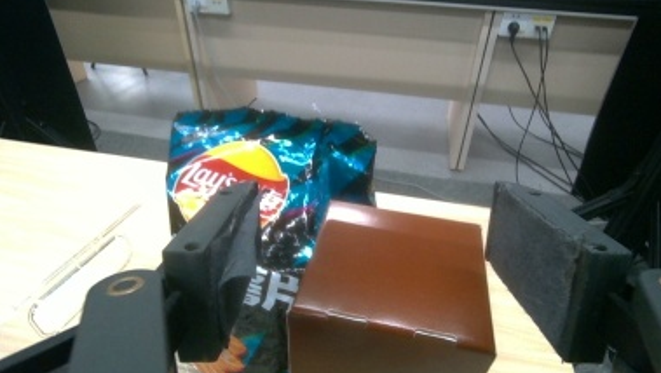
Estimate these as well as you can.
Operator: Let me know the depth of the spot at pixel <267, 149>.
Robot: About 0.212 m
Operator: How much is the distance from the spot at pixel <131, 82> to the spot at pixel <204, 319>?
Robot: About 2.682 m
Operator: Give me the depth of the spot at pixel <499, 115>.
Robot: About 2.106 m
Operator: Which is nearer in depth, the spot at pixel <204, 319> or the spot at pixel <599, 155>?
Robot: The spot at pixel <204, 319>
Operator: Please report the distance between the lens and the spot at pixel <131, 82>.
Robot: About 2.369 m
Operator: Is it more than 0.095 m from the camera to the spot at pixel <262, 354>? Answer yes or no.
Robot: Yes
